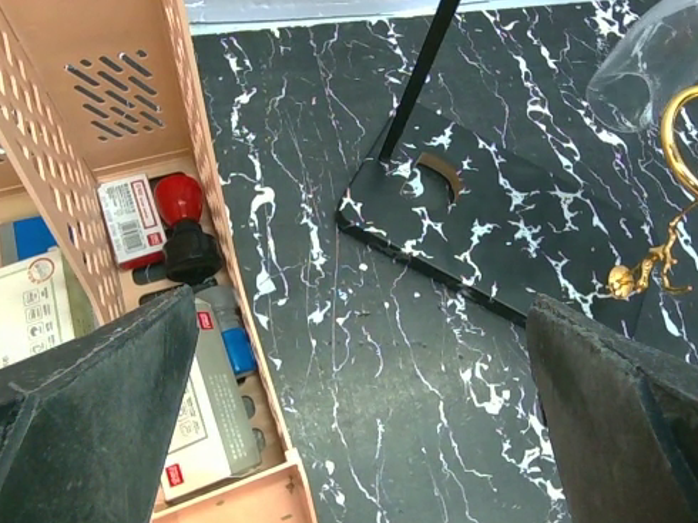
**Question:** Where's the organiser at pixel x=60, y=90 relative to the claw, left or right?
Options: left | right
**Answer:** left

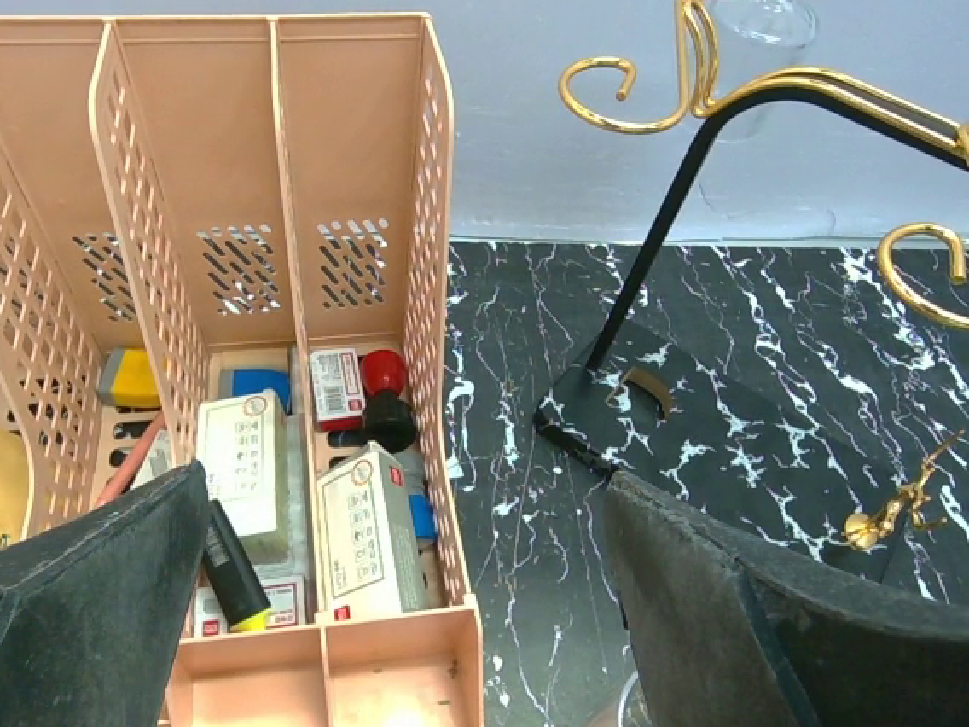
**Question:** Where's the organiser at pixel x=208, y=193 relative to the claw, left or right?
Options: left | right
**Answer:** left

